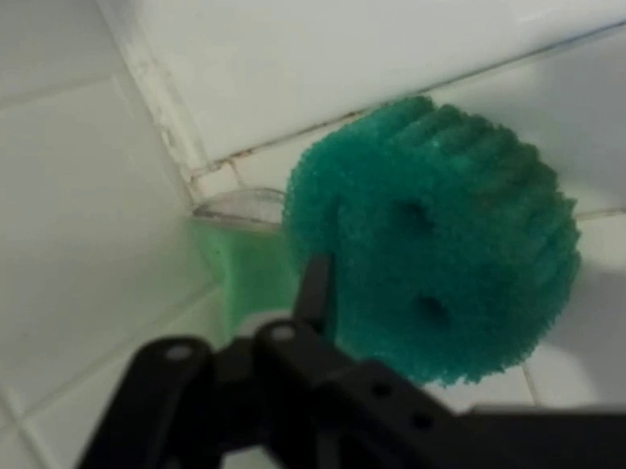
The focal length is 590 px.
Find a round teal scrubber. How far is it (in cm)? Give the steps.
Position in the image: (441, 238)
Edge pixels: (367, 114), (509, 366)
Size in the image = √((509 - 367)² + (366 - 114)²) = 289 px
Actual size ≈ 8.9 cm
Distance = focal length · actual size / size in the image = 590 · 8.9 / 289 = 18.2 cm
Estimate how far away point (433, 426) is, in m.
0.083
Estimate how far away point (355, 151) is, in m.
0.183
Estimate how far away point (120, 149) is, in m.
0.263
